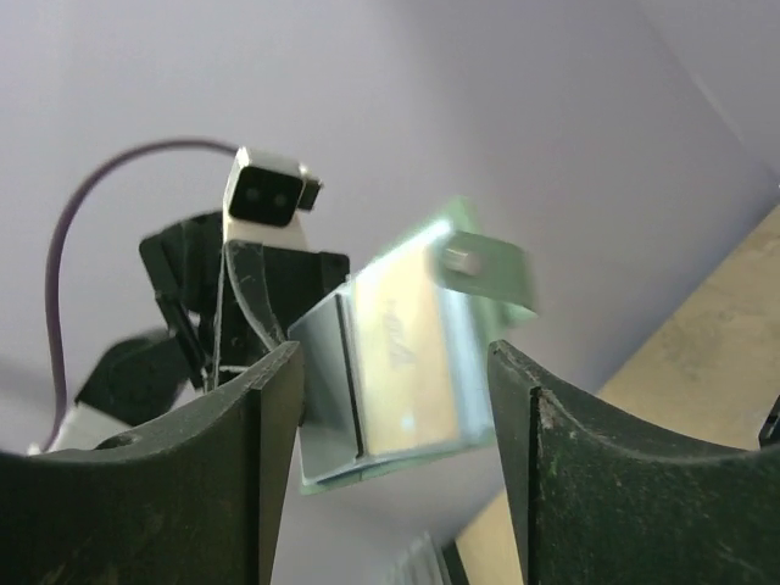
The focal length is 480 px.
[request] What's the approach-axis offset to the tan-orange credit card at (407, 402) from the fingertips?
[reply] 1.0 centimetres
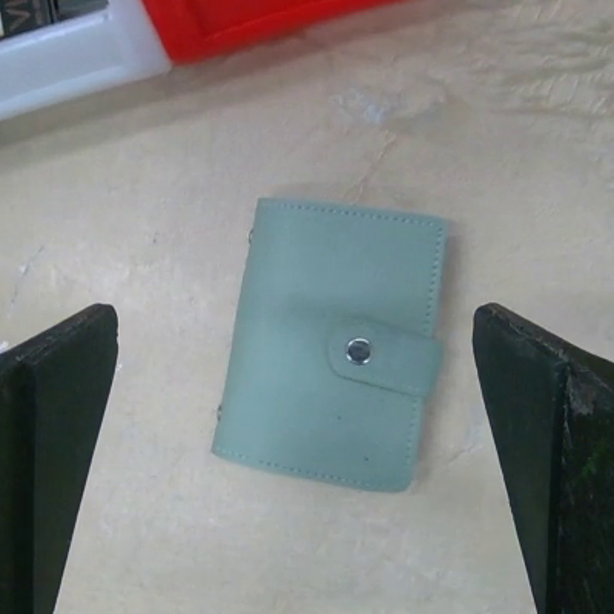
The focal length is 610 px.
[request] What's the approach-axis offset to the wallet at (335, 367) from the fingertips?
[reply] 3.2 centimetres
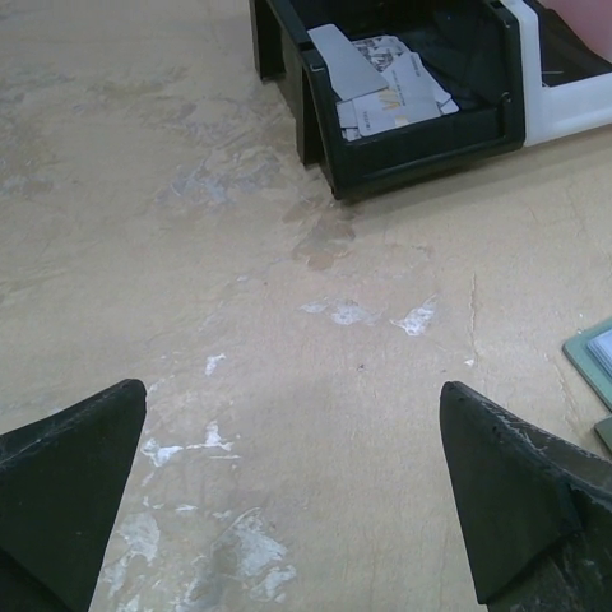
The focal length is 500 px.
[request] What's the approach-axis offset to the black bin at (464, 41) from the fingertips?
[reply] 25.1 centimetres
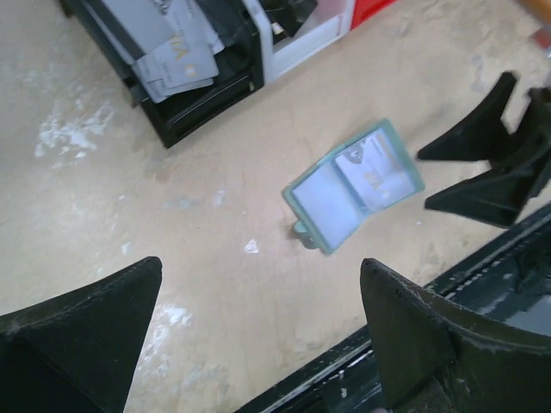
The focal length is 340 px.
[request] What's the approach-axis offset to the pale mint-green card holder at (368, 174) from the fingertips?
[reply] 23.7 centimetres
